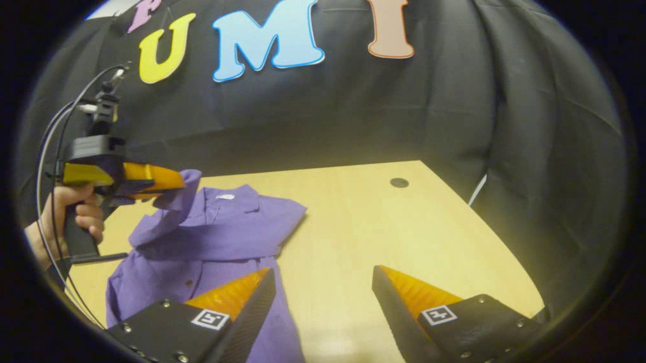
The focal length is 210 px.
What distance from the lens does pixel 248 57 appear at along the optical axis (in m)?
0.465

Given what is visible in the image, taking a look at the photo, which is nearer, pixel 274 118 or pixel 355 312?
pixel 355 312

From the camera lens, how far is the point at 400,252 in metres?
0.337

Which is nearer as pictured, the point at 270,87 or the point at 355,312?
the point at 355,312

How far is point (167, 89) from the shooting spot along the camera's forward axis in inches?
19.37

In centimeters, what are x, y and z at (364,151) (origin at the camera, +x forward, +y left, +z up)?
(65.2, -13.5, 11.0)

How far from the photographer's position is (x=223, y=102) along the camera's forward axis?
0.537 meters

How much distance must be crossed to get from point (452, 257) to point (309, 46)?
2.175 ft

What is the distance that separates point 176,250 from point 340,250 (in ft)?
1.107

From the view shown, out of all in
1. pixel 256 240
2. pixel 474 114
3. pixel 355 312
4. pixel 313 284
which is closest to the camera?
pixel 355 312

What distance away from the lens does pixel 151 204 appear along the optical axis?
505mm

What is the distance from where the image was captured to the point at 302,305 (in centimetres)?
25.9

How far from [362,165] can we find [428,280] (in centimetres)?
46.0

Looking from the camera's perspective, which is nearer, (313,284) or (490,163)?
(313,284)

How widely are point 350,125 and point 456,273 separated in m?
0.525

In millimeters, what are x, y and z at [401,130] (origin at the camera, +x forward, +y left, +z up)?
(615, -256, 187)

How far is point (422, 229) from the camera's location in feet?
1.247

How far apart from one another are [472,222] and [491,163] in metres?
0.353

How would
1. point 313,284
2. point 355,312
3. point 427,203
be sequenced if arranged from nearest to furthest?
point 355,312
point 313,284
point 427,203

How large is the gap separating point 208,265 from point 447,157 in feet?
2.532

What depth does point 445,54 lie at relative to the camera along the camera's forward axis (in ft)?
1.454

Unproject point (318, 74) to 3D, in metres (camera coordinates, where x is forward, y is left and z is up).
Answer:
(0.504, 0.011, 0.341)

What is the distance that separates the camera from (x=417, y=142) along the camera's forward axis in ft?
2.087
